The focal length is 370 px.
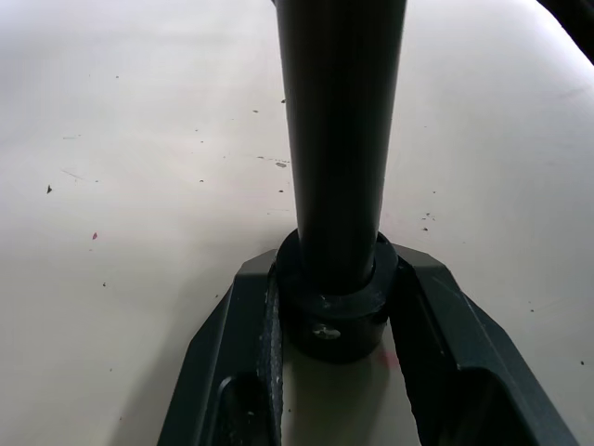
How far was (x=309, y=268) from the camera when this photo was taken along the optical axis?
0.247 ft

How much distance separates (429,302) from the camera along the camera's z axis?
67 mm

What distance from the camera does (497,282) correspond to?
0.351 feet

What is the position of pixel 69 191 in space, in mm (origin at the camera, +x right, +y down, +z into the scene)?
(-84, -12, 132)

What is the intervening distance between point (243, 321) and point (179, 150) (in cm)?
10.0

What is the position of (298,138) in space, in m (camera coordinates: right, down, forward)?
(0.000, -0.014, 0.059)

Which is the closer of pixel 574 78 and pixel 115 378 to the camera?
pixel 115 378

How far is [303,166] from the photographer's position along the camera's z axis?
6.1 centimetres

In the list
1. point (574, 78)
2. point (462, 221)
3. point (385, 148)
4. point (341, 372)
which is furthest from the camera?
point (574, 78)

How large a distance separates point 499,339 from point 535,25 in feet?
0.773

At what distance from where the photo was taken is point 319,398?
8.7 centimetres

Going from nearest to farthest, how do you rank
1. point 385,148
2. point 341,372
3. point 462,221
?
1. point 385,148
2. point 341,372
3. point 462,221

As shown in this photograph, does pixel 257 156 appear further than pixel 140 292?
Yes

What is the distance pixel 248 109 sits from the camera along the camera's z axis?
162 millimetres

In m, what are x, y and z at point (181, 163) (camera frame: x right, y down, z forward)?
(-0.045, -0.023, 0.140)

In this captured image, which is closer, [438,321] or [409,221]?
[438,321]

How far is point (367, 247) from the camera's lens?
70 mm

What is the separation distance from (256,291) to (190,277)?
0.044m

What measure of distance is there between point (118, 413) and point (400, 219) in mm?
97

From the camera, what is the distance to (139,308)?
0.103 meters

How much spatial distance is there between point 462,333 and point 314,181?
3.6 cm

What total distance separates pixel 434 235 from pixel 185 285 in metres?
0.079

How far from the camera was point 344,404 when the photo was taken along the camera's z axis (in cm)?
8.7
